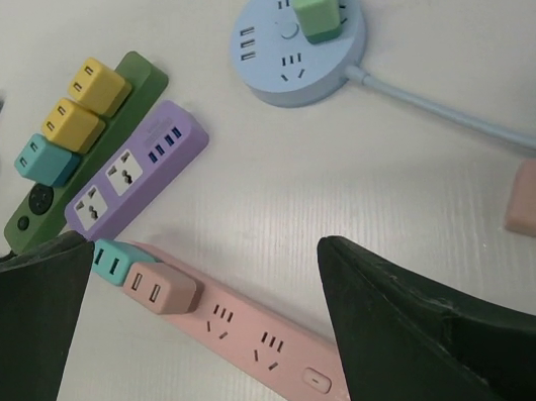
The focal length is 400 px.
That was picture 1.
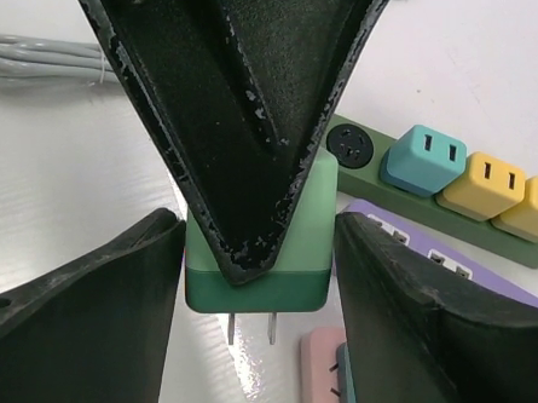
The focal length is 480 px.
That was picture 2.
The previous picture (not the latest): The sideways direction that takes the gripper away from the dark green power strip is right.
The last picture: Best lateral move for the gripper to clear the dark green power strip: left.
